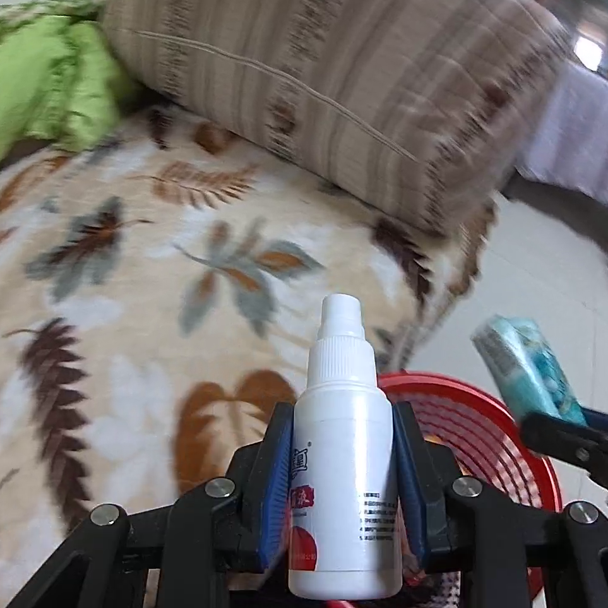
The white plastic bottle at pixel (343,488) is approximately 2.7cm in width.
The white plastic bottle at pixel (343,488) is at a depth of 8.9cm.
